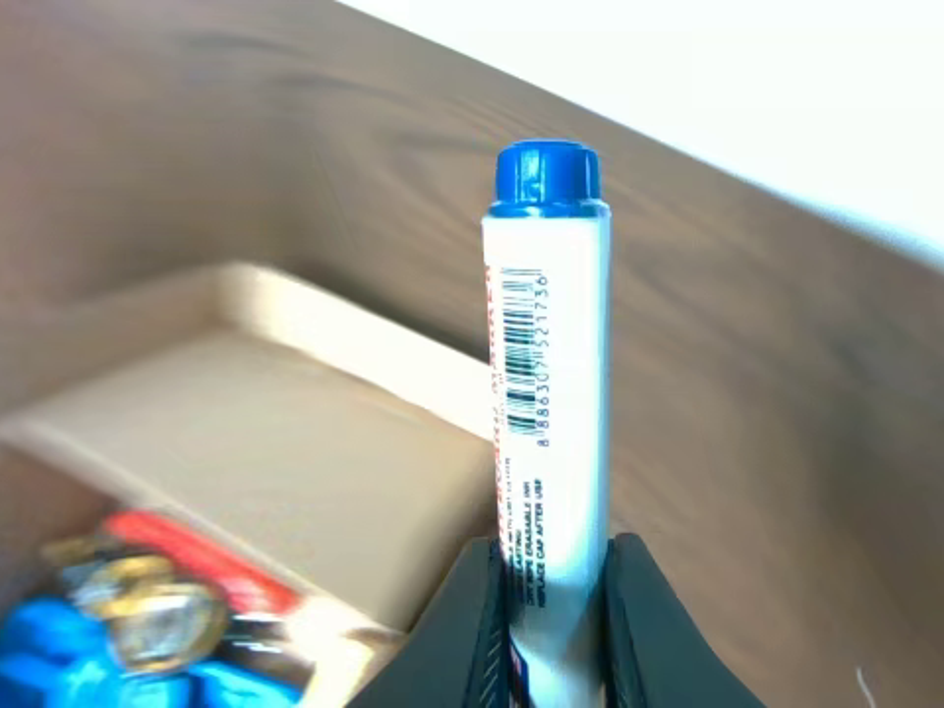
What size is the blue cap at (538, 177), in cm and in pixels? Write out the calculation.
Real size: about 1.1 cm
Edges: (498, 177), (598, 177)
Size in the image = 598 - 498 = 100 px
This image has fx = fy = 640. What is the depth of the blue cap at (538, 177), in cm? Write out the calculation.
Depth = focal length * real size / size in the image = 640 * 1.1 / 100 = 7.0 cm
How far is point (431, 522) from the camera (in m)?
0.29
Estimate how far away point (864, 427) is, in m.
0.38
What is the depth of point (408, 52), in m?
0.50
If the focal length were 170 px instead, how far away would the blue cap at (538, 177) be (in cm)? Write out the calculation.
Depth = focal length * real size / size in the image = 170 * 1.1 / 100 = 1.9 cm
